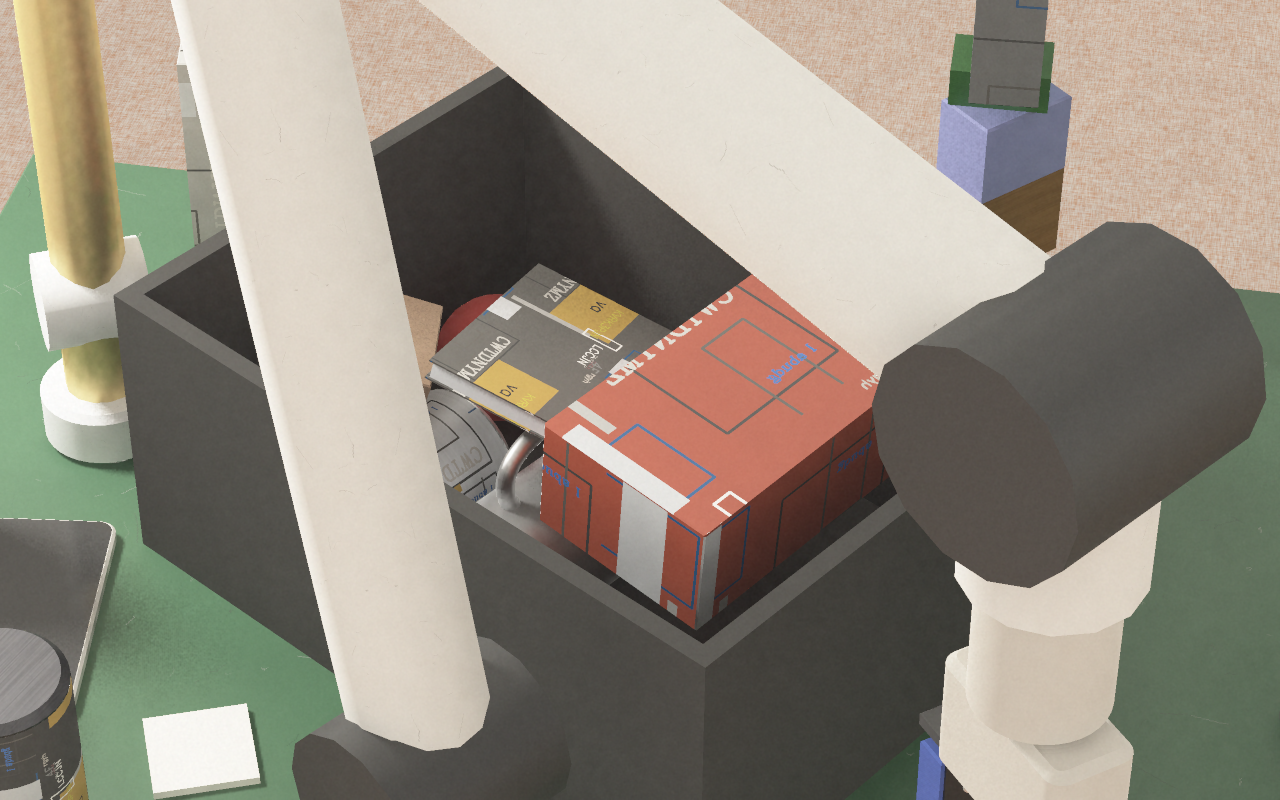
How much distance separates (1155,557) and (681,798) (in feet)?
1.212

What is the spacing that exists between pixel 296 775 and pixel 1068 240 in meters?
2.206

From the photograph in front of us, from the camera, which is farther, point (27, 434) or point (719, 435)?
point (27, 434)

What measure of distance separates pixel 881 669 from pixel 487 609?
196mm

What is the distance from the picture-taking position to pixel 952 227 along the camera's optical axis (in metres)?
1.052

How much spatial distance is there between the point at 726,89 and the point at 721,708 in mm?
511

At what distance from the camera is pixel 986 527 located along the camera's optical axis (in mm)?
1034

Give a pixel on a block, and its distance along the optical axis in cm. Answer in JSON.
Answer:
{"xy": [1002, 145], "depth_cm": 185.1}

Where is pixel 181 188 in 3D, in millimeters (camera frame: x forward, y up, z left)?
(2072, 130, 281)

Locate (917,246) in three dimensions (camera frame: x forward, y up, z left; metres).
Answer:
(1.048, 0.048, -0.086)

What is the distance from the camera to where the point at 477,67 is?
12.543 feet

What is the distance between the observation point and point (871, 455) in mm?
1674

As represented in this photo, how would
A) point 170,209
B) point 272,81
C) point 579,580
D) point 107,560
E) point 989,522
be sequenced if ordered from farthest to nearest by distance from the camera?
point 170,209
point 107,560
point 579,580
point 272,81
point 989,522

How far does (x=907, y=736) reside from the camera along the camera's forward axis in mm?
1703

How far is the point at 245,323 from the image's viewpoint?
1.788m

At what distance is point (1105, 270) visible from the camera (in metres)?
1.035

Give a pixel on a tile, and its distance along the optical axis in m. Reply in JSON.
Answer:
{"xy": [200, 751], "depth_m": 1.697}

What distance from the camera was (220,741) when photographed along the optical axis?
5.584 ft

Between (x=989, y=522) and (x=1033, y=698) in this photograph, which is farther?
(x=1033, y=698)
